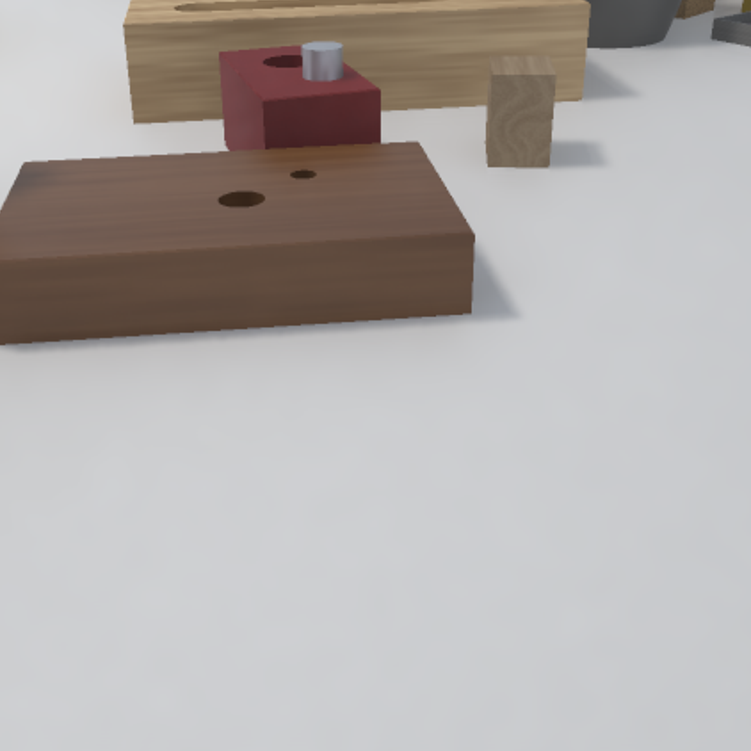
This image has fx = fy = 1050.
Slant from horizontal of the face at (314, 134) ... 90°
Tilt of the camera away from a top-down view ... 60°
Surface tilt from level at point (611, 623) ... 0°
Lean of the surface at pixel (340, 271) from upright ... 0°
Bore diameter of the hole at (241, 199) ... 0.5 inches
